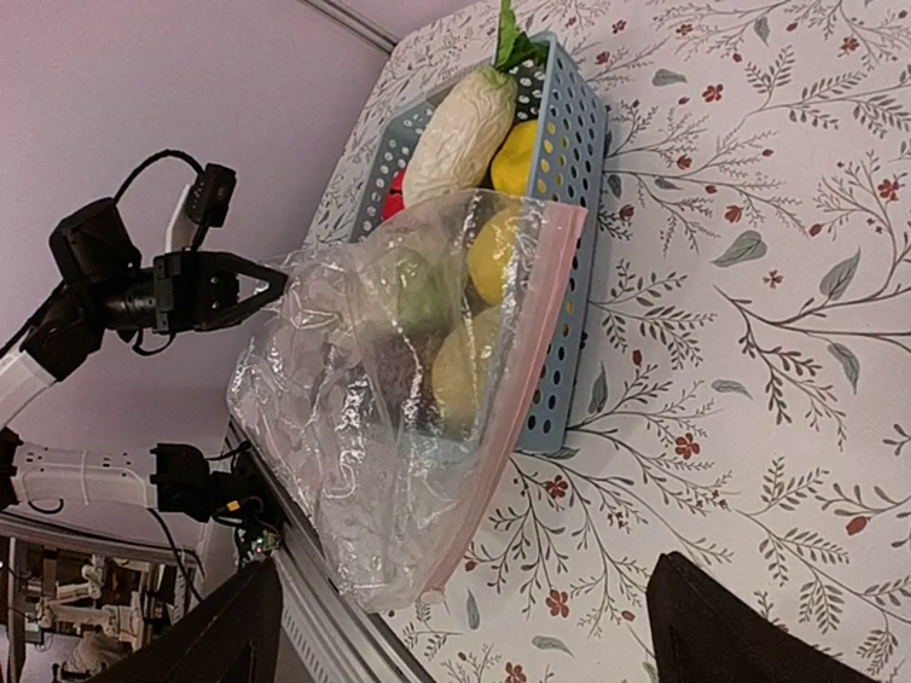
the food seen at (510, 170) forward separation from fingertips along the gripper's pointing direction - 10.8in
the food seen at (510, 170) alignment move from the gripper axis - 1.4in right, then 2.2in up
